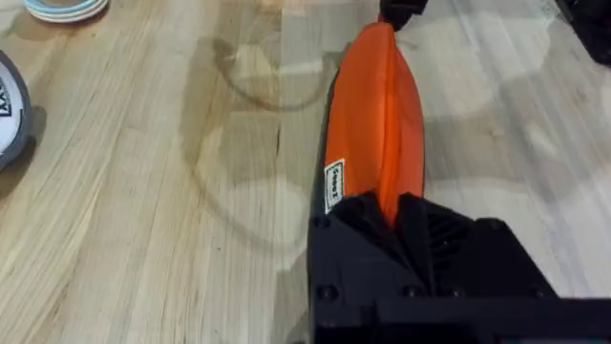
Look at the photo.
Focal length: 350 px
### Which one is closer up, the spot at pixel (x=271, y=224) or the spot at pixel (x=551, y=178)?
It's the spot at pixel (x=271, y=224).

### Taking 0.8 meters as the threshold, is the spot at pixel (x=181, y=109) beyond it from the camera?
No

### What's the depth to the spot at pixel (x=456, y=182)?
Around 0.311 meters.

### Tell me the distance between the camera and the spot at pixel (x=498, y=198).
Roughly 0.306 meters from the viewpoint.

